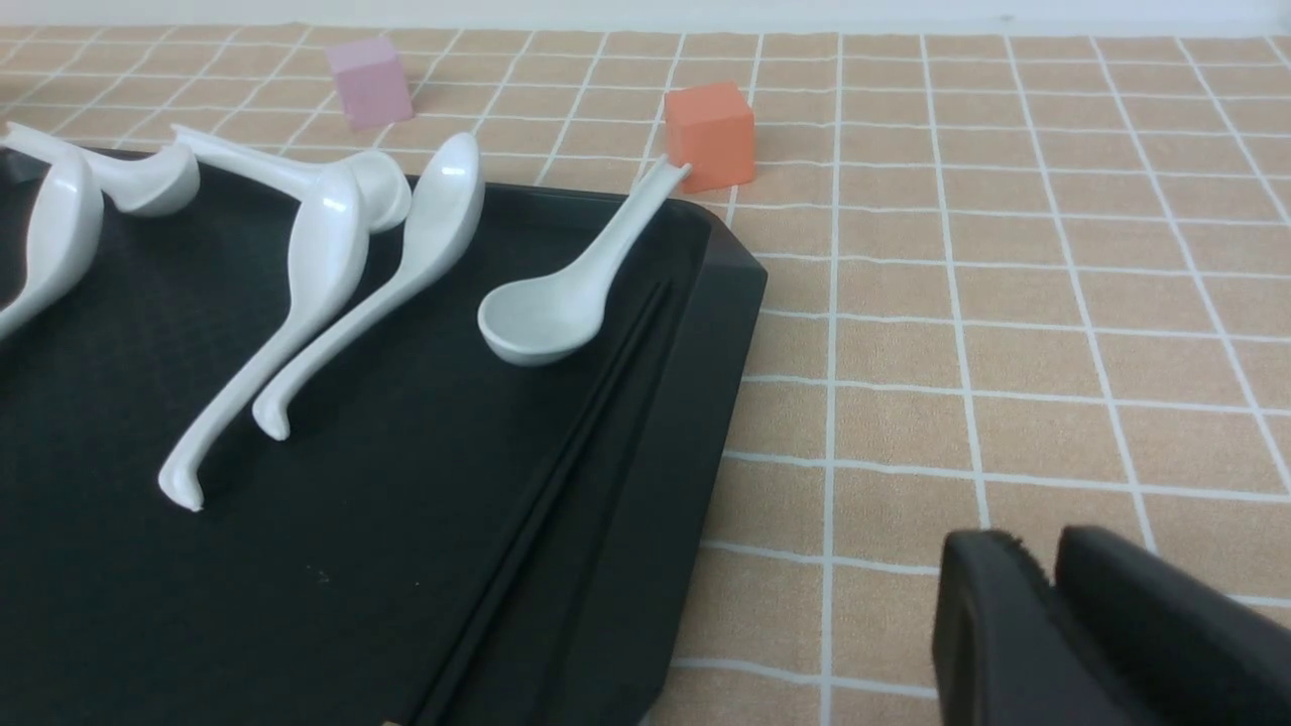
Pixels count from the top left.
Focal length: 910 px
how wide would u say the orange cube located at (711, 132) is
Answer in inches.

1.7

Which is nearest the camera out of the brown tablecloth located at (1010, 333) and the pink cube located at (367, 82)?

brown tablecloth

What depth does the camera see the black tray at (inches)?

11.4

how wide the pink cube located at (367, 82) is (inches)?

1.4

How far does the pink cube located at (367, 82) sit from the black tray located at (697, 403) (inches)?

12.3

